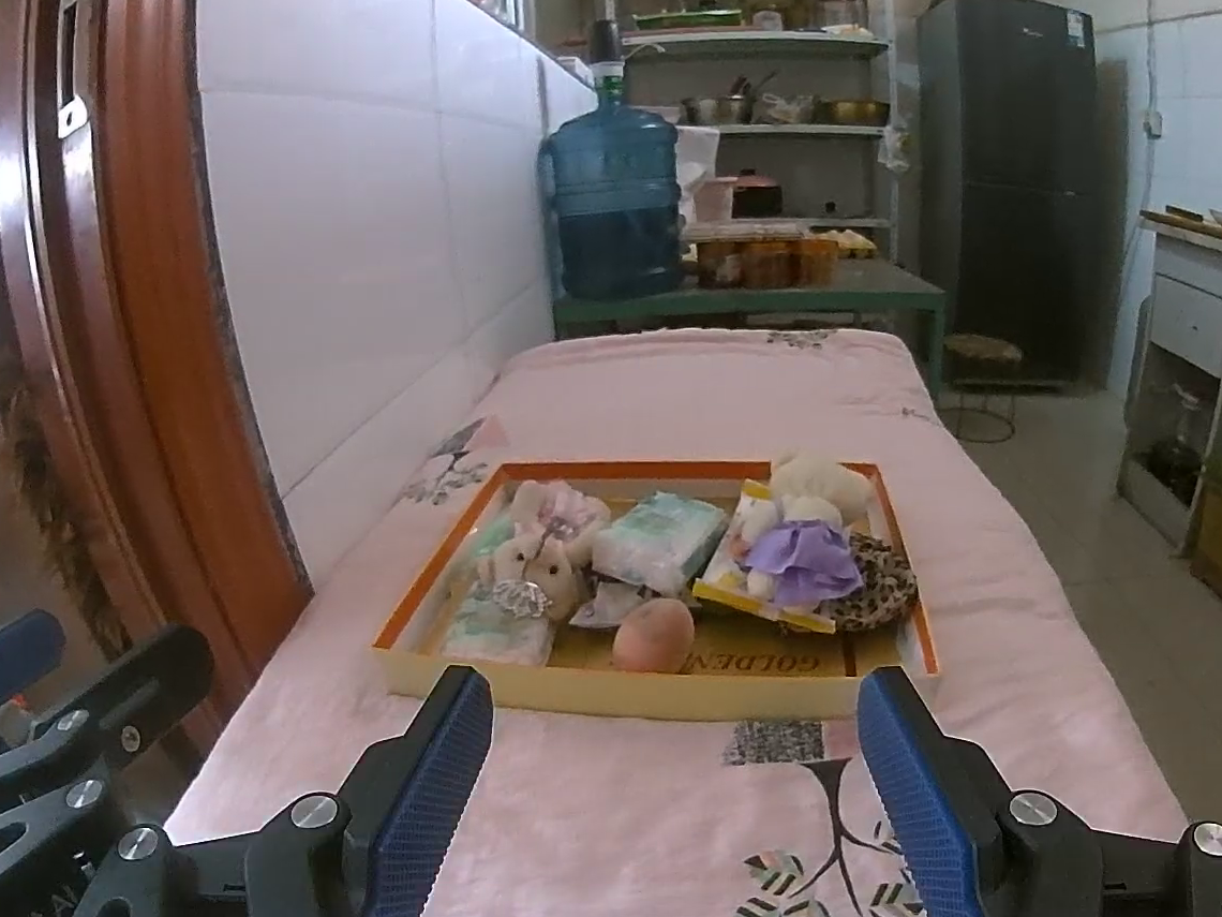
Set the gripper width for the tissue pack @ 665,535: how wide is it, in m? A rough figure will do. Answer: 0.06 metres
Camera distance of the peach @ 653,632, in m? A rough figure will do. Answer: 0.33 metres
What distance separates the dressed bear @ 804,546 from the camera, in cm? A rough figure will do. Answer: 34 centimetres
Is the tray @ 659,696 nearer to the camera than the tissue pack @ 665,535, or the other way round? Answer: The tray
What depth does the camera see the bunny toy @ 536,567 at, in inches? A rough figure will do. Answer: 14 inches
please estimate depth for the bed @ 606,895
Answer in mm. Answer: 235 millimetres
